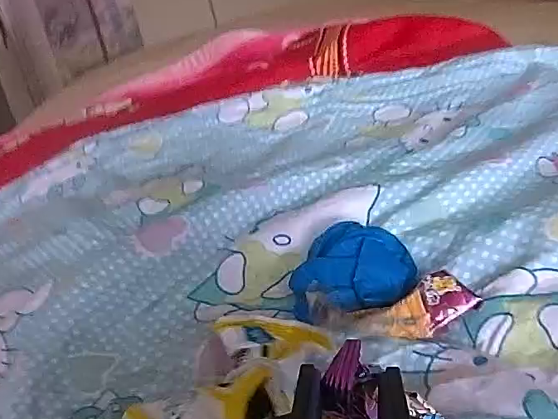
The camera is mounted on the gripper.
Q1. Turning the camera which way, left or right, would fail to move the orange-pink wrapper toward the centre of the frame?
A1. Left.

Q2. If the robot kept only the right half of the image, would the orange-pink wrapper still be visible?
A2. Yes.

